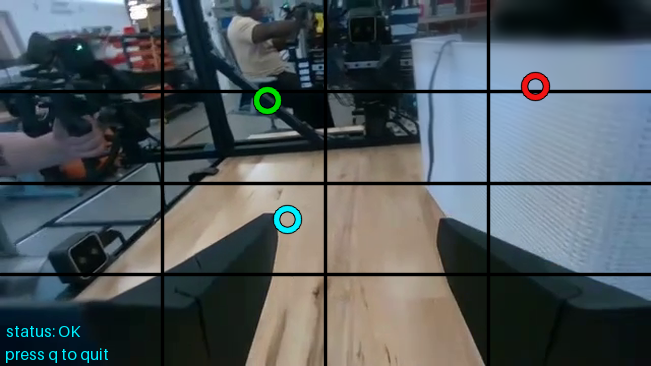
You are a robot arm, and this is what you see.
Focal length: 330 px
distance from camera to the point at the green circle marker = 75.9 cm
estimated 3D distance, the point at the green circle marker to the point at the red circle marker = 63.1 cm
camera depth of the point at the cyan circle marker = 49.1 cm
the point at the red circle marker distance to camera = 20.1 cm
